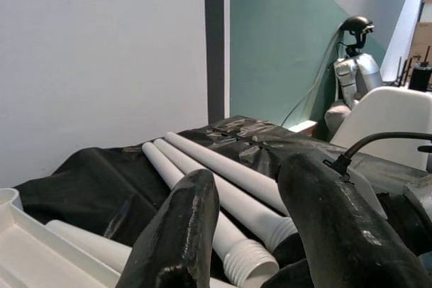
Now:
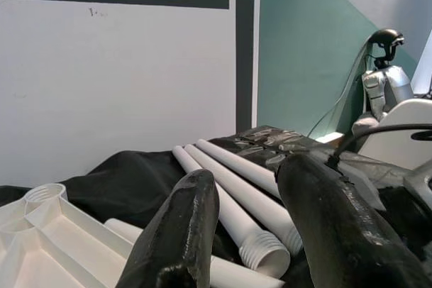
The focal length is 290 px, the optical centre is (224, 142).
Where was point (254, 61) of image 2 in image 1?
[225, 49]
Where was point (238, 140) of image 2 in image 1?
[210, 131]
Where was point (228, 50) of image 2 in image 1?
[197, 38]
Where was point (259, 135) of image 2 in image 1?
[232, 125]
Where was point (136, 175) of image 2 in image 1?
[99, 175]
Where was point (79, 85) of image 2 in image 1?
[29, 77]
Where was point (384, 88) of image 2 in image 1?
[356, 76]
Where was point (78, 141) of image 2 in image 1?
[31, 140]
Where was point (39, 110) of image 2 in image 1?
out of view
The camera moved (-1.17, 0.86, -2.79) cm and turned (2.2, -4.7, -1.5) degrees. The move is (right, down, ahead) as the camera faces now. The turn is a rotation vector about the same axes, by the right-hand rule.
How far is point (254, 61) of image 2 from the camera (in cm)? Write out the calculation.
Same point in image 1: (225, 49)
Lens distortion: small
Corrected for the turn = (225, 49) rotated by (-2.2, 4.7, 1.5) degrees = (251, 61)
Shift in x = 251 - 254 = -3 px, too small to triangulate
Depth by eye: about 78.0 cm
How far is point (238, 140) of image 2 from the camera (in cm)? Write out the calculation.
Same point in image 1: (210, 131)
Lens distortion: small
Corrected for the turn = (210, 131) rotated by (-2.2, 4.7, 1.5) degrees = (234, 142)
Shift in x = 234 - 238 = -4 px, too small to triangulate
Depth by eye: about 69.0 cm
